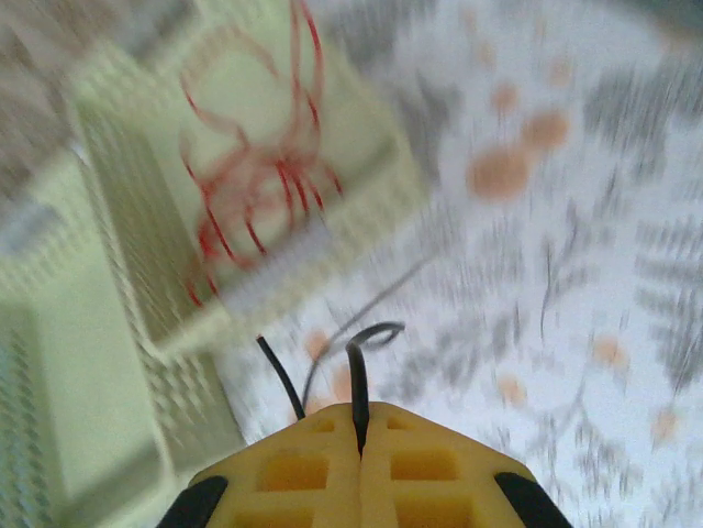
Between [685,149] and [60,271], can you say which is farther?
[60,271]

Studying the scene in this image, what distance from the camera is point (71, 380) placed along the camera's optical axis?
1.348ft

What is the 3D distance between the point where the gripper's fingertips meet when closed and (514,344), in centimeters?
19.4

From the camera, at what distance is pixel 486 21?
1.049 feet

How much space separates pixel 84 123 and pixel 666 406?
1.543 feet

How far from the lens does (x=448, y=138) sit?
31.0 cm

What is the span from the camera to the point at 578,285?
0.833 ft

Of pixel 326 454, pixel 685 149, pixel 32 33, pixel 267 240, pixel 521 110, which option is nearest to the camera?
pixel 326 454

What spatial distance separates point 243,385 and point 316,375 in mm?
66

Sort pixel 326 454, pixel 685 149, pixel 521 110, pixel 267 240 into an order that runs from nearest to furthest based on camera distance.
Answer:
pixel 326 454, pixel 685 149, pixel 521 110, pixel 267 240

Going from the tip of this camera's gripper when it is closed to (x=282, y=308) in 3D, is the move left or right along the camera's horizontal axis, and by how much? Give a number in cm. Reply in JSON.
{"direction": "left", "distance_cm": 5.4}

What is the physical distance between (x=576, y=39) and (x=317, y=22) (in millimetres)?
222

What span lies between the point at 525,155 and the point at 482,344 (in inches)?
5.05

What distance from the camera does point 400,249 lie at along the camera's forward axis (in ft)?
1.004

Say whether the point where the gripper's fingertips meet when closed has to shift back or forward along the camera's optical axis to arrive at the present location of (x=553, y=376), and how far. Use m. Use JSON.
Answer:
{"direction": "forward", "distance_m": 0.155}

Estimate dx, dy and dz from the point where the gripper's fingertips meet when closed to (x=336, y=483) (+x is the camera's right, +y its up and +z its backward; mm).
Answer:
(-4, 4, 31)

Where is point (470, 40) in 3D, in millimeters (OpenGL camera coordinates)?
(88, 169, -321)

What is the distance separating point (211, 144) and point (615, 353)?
365 millimetres

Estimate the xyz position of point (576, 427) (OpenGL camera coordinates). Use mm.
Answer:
(124, -91, -238)

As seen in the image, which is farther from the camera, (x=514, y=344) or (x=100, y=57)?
(x=100, y=57)

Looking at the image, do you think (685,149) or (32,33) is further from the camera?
(32,33)

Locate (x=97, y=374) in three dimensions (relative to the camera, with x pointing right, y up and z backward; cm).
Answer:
(-24.2, -10.4, -39.8)

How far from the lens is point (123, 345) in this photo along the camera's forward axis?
0.393 meters

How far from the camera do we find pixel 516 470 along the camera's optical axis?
64mm

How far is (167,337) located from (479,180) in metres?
0.237

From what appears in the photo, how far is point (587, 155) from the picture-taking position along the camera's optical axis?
0.881 ft

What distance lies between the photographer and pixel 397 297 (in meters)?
0.299
